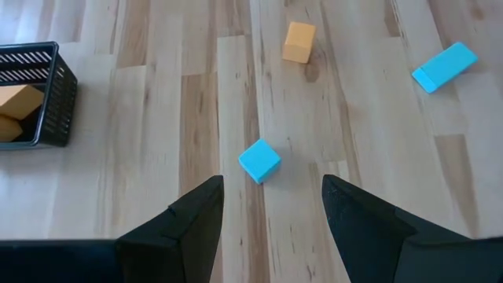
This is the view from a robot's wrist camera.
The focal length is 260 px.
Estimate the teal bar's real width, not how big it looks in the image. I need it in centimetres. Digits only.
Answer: 3.0
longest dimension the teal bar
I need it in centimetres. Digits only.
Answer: 6.6
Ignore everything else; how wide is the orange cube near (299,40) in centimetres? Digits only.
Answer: 3.0
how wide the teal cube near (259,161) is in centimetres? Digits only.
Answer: 3.3
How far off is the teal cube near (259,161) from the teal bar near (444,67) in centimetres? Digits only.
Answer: 22.4
